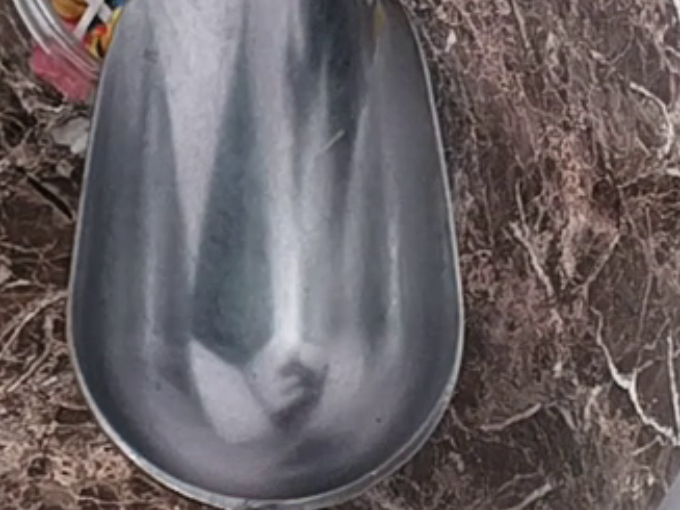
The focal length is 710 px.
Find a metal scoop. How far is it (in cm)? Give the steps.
Pixel: (263, 240)
Edges: (69, 316), (460, 316)
Size in pixels = 460 - 69 = 391 px
Actual size ≈ 5.9 cm
Distance from the camera = focal length · actual size / size in pixels = 710 · 5.9 / 391 = 10.7 cm
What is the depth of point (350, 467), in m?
0.10
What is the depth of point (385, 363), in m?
0.11
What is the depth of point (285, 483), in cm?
9.4
